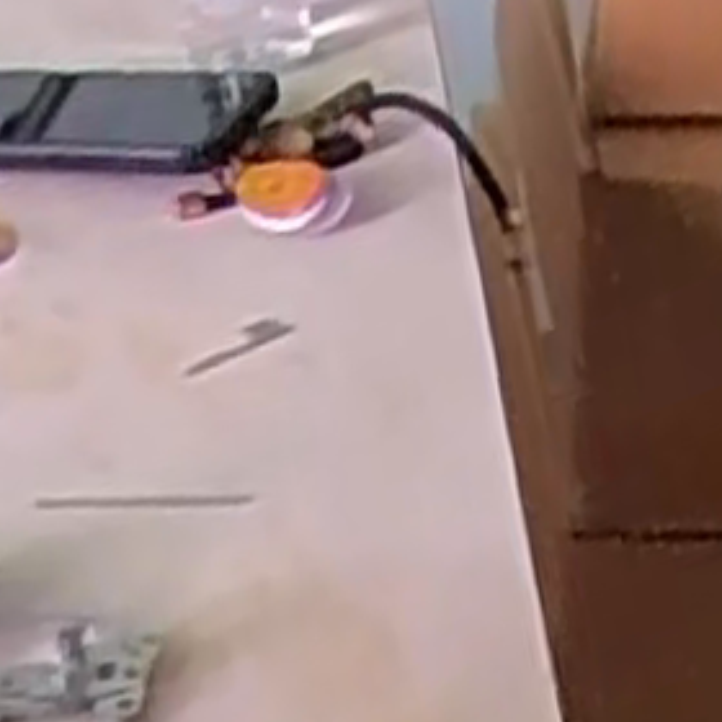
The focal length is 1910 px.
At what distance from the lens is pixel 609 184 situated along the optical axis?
87.1 centimetres

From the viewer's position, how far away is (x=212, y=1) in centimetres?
74.9

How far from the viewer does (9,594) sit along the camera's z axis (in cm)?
48.7

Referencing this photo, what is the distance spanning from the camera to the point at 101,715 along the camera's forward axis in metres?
0.449

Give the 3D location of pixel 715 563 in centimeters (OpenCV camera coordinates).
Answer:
(18.2, 10.4, 98.9)

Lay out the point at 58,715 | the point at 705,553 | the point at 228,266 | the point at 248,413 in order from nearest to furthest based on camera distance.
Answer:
the point at 58,715, the point at 248,413, the point at 228,266, the point at 705,553

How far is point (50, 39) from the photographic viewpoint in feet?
2.628

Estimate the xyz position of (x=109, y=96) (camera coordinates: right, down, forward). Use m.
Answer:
(-0.097, -0.101, 0.731)

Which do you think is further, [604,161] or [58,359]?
[604,161]

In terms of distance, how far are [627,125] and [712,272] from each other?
0.307 feet

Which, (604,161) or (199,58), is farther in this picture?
(604,161)

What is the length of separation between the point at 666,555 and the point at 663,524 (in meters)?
0.018

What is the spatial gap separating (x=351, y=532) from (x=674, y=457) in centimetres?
48.5

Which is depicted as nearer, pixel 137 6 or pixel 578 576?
pixel 137 6

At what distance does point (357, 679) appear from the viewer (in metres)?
0.462

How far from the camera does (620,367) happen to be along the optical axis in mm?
940

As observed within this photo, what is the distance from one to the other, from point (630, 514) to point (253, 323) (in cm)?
42.1

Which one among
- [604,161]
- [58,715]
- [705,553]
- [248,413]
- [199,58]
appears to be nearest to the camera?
[58,715]

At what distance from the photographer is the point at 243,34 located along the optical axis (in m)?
0.759

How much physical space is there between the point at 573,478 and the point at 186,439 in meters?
0.449

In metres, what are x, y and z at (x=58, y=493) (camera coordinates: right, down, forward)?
(-0.085, 0.037, 0.527)

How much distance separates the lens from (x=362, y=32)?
80.7 cm

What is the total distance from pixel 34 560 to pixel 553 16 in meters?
0.626
